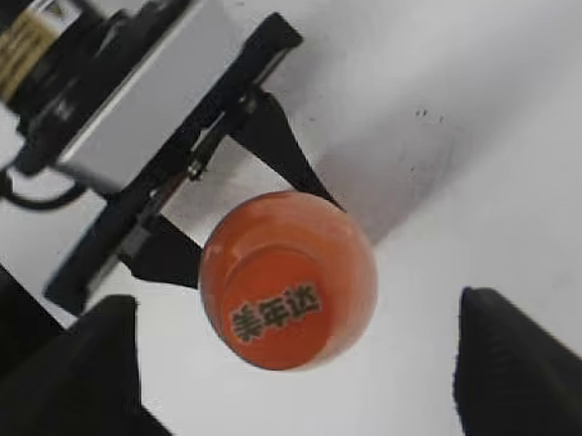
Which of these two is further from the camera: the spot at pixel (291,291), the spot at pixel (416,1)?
spot at pixel (416,1)
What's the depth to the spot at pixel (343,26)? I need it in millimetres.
397
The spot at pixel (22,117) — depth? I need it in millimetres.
262
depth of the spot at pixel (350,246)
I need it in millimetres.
202
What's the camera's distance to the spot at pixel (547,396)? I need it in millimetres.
83
